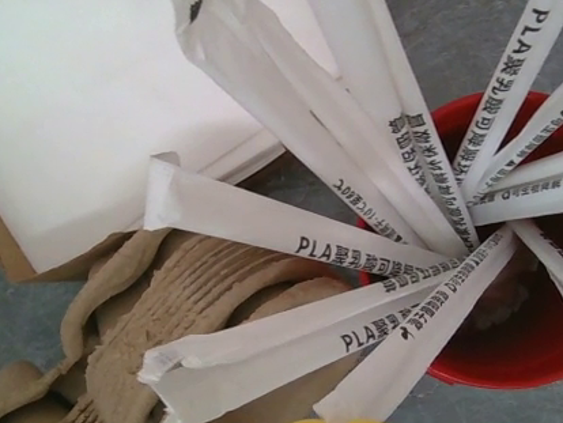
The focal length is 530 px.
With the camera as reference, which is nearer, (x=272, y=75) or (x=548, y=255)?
(x=272, y=75)

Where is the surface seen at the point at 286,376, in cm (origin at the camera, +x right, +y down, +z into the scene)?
(0.1, 4.1, 12.9)

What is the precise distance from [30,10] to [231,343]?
254mm

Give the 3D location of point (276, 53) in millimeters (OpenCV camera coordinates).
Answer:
(-1, -36, 126)

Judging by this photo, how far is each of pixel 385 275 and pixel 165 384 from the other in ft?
0.292

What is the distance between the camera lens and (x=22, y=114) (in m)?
0.292

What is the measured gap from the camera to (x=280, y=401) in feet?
0.834

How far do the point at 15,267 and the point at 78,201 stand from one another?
4.2cm

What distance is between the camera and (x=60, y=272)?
0.873 feet

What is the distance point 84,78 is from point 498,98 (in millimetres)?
212

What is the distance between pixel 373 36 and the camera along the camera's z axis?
0.445 ft

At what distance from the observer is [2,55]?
0.298 m

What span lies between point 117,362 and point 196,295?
3.9 centimetres

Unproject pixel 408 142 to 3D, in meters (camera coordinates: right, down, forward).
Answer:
(0.040, -0.022, 0.164)

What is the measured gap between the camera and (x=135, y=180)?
27.7 cm

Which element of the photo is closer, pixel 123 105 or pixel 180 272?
pixel 180 272

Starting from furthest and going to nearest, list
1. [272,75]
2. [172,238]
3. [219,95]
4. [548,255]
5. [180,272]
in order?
[219,95] → [172,238] → [180,272] → [548,255] → [272,75]

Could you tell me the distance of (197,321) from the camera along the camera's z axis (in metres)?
0.187

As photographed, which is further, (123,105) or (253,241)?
(123,105)

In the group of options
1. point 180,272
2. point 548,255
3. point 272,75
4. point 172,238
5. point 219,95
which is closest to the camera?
point 272,75

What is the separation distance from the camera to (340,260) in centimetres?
15.7

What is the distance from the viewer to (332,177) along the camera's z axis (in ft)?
0.491

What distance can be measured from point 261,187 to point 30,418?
0.509ft
